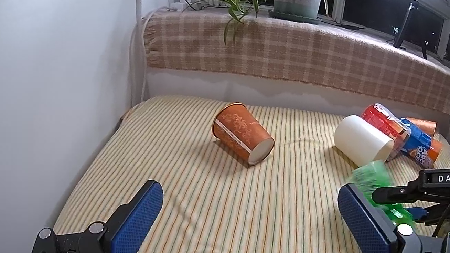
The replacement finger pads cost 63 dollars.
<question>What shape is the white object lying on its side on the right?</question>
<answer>Roughly a cylinder</answer>
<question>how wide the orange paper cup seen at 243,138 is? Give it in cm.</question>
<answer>6.3 cm</answer>
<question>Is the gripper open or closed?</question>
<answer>The gripper is open, with its two blue-padded fingers spread apart.</answer>
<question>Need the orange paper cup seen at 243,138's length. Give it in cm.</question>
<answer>10.0 cm</answer>
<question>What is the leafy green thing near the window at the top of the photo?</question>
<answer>It is a potted plant with long, narrow leaves.</answer>
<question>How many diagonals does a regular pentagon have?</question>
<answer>A regular pentagon has five diagonals.</answer>
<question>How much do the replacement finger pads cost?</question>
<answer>63 dollars</answer>
